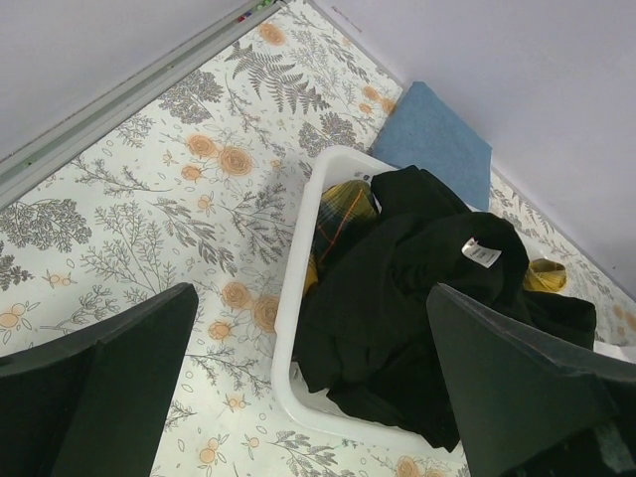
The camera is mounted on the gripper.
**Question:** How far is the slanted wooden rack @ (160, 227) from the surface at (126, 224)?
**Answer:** This image doesn't seem to have a slanted wooden rack in it.

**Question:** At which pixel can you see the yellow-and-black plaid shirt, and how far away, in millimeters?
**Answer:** (337, 222), 355 mm

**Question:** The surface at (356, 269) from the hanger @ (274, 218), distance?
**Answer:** I can't answer that: there isn't a hanger in the photo.

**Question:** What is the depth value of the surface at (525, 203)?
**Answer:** 707 mm.

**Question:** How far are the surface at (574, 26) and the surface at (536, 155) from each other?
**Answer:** Roughly 210 mm in a straight line.

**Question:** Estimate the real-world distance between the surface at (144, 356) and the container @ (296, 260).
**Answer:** Approximately 210 mm.

